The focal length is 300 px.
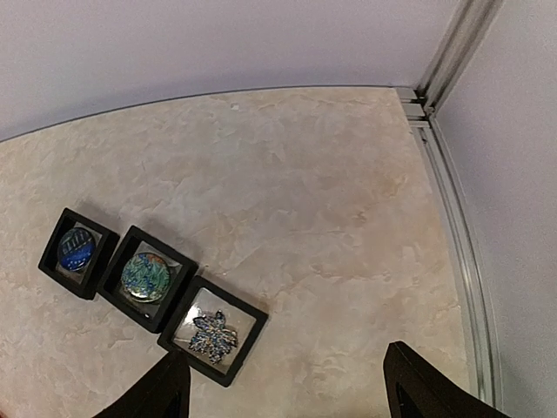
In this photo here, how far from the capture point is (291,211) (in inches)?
10.58

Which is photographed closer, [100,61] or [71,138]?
[100,61]

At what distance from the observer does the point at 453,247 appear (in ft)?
0.868

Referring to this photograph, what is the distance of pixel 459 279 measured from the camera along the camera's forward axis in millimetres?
255

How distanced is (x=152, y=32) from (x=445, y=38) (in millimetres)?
324

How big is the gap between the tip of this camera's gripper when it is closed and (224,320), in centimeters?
14.8

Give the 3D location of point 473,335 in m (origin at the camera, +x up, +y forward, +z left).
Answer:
(-0.122, 0.227, -0.186)

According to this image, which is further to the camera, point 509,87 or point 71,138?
point 71,138

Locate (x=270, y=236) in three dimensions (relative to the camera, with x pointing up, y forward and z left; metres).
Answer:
(-0.024, 0.259, 0.009)

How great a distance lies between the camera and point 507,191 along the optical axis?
246mm

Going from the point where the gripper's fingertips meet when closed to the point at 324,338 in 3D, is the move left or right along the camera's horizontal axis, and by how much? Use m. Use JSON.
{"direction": "right", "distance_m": 0.034}

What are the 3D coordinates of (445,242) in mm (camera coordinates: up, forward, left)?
(-32, 258, -160)

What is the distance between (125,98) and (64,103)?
0.092m

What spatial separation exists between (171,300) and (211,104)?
0.216 metres

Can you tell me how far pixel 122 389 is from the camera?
20.1 centimetres

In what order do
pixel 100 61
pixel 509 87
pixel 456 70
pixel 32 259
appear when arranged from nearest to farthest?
1. pixel 509 87
2. pixel 32 259
3. pixel 100 61
4. pixel 456 70

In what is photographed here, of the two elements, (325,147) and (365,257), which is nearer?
(365,257)

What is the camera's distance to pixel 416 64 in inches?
12.31

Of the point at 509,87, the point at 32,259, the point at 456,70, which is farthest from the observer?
the point at 456,70

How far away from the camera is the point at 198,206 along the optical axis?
270 mm

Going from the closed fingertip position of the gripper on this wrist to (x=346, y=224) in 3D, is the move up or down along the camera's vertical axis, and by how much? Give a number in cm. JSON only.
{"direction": "up", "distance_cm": 3.9}

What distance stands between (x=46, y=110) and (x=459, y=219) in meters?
0.537

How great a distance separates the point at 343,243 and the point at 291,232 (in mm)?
46

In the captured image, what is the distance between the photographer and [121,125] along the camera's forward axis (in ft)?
1.012

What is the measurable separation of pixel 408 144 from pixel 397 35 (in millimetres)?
126

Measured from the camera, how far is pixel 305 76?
32.9 centimetres

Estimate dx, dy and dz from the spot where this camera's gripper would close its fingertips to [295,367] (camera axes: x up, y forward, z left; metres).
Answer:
(-0.074, 0.123, -0.011)
